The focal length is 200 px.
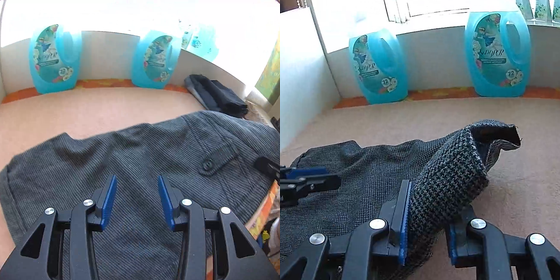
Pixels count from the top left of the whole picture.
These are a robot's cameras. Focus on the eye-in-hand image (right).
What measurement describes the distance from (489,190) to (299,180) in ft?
0.759

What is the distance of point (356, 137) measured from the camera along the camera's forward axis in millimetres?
440

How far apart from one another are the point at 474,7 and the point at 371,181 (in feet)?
1.361

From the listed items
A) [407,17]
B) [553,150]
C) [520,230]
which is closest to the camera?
[520,230]

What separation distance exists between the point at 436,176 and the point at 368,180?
20.4 cm

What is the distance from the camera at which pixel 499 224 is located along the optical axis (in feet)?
0.680

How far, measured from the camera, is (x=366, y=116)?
515mm

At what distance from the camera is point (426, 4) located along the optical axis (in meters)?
1.065

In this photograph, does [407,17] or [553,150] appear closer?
[553,150]

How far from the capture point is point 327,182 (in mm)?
189

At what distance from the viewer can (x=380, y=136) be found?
419 millimetres

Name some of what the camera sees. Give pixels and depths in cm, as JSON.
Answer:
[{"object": "pants", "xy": [365, 177], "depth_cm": 29.0}]

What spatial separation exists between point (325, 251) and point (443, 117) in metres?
0.388

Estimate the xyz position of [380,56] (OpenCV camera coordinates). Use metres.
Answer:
(-0.105, -0.226, 0.489)

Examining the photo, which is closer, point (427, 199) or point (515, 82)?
point (427, 199)

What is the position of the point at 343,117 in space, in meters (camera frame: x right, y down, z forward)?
(-0.223, -0.065, 0.547)

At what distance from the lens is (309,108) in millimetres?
570

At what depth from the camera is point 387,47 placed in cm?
48.0
